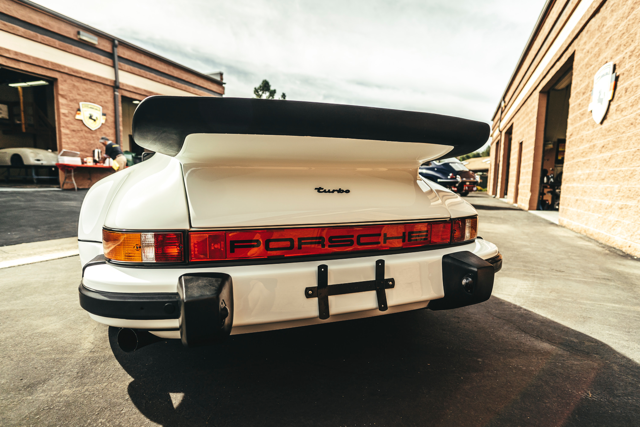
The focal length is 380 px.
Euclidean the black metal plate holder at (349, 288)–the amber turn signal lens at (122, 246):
87 centimetres.
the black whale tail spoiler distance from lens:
132 centimetres.
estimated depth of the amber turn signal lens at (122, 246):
141 centimetres.
